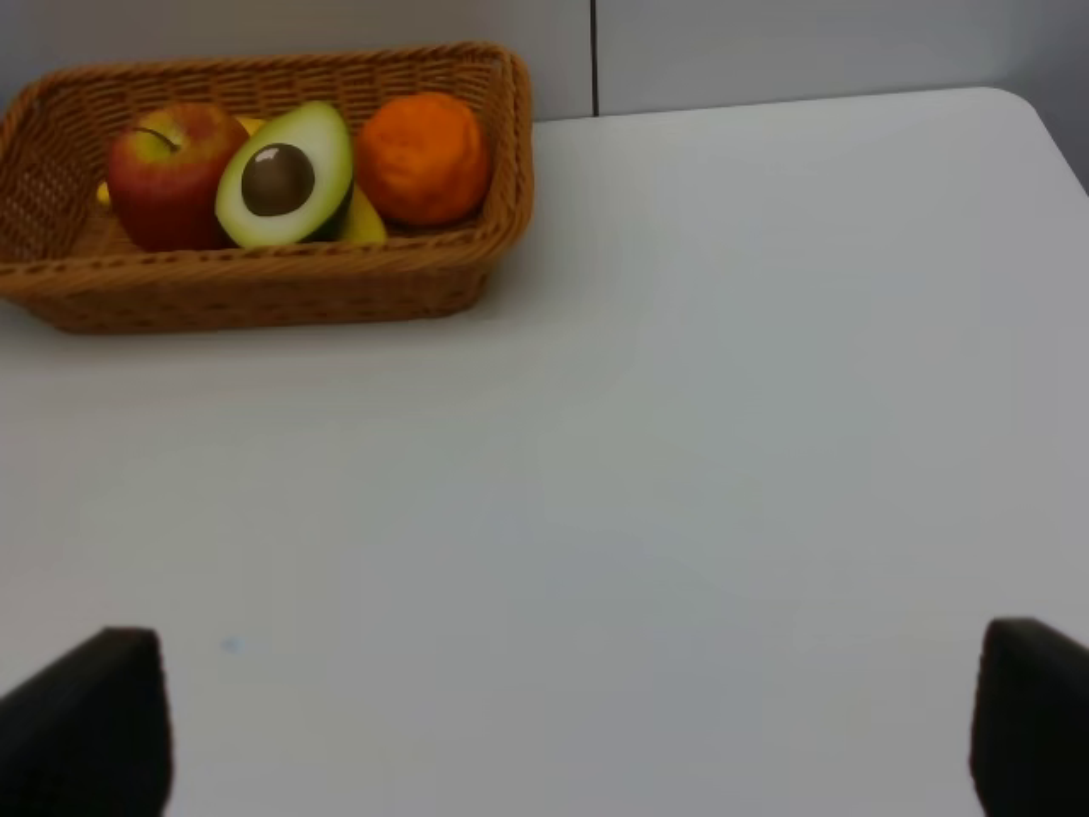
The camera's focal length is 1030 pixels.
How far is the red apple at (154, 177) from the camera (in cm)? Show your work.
Real span ~ 5.6 cm
Endpoints: (108, 177), (220, 177)
Span in the image = 220 - 108 = 112 px
Distance from the camera = focal length * real span / span in the image = 1030 * 5.6 / 112 = 51.5 cm
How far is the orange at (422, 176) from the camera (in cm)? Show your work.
Real span ~ 7.1 cm
Endpoints: (422, 94), (422, 225)
Span in the image = 225 - 94 = 131 px
Distance from the camera = focal length * real span / span in the image = 1030 * 7.1 / 131 = 55.8 cm
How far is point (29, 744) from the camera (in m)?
0.088
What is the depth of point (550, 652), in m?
0.423
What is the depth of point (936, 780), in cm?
38.3
